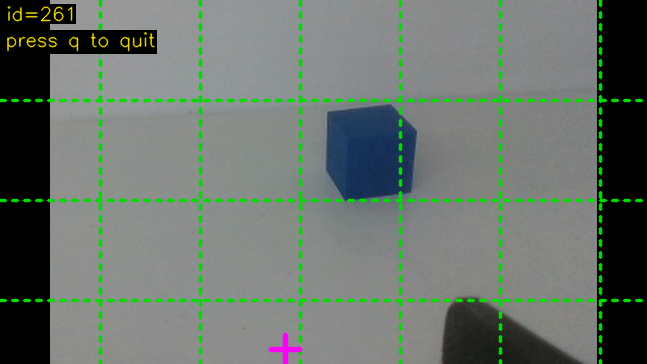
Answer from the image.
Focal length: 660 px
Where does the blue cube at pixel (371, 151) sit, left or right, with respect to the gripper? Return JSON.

{"result": "right"}

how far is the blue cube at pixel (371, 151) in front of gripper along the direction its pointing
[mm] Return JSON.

{"result_mm": 343}

